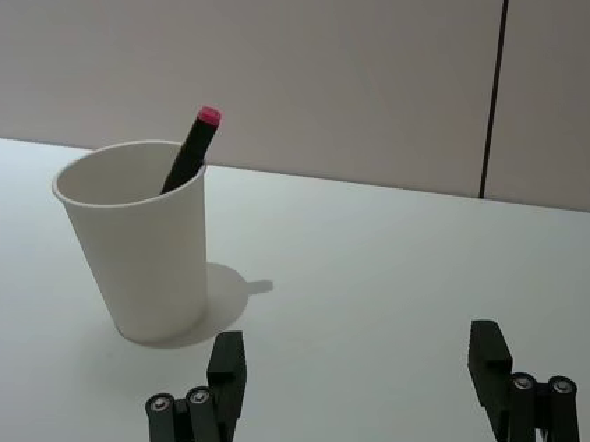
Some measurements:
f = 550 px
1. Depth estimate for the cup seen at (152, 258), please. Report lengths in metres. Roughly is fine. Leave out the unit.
0.31
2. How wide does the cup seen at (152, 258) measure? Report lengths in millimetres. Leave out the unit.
71
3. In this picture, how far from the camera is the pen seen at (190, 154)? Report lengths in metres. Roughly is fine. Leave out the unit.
0.33
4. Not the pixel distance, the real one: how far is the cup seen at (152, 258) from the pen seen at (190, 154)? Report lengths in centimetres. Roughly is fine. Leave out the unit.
6
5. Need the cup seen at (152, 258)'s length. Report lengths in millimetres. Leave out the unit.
128
